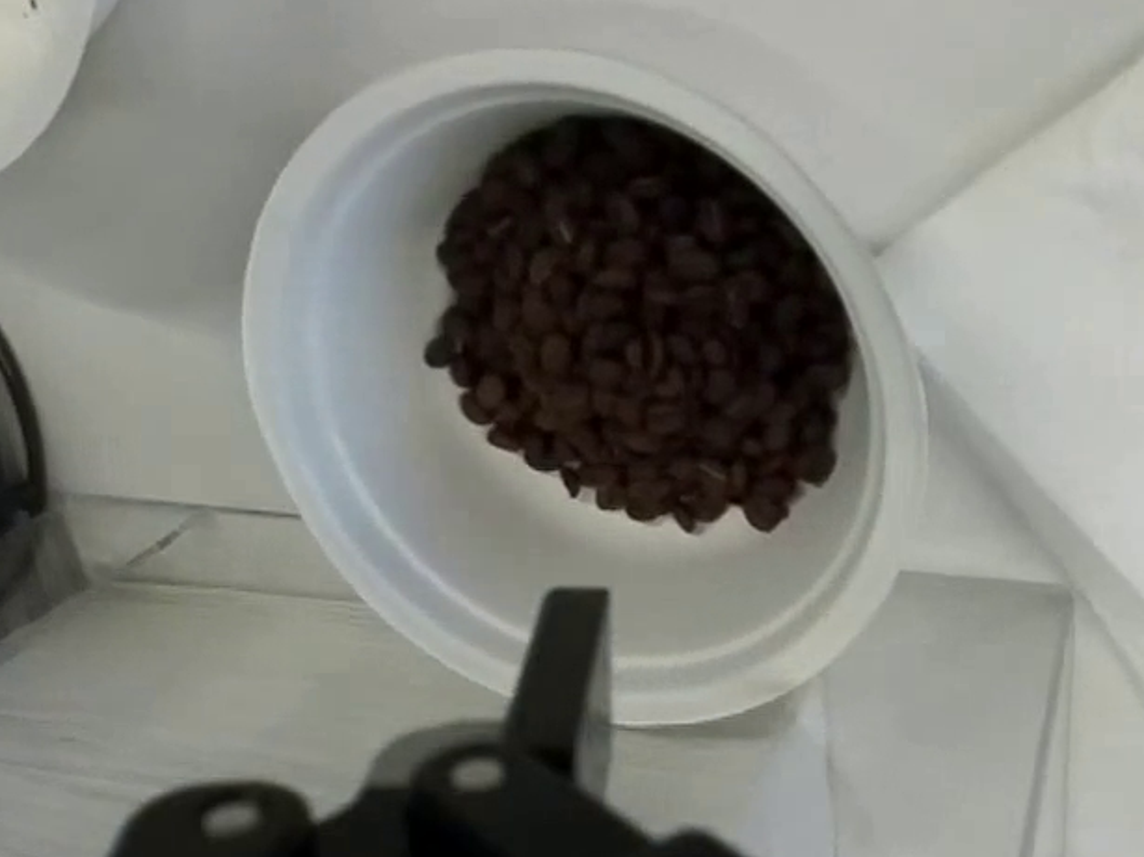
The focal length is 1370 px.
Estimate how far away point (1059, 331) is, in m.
0.29
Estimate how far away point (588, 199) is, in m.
0.30
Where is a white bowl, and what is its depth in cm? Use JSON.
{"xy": [454, 532], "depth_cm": 34.2}
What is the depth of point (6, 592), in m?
0.40
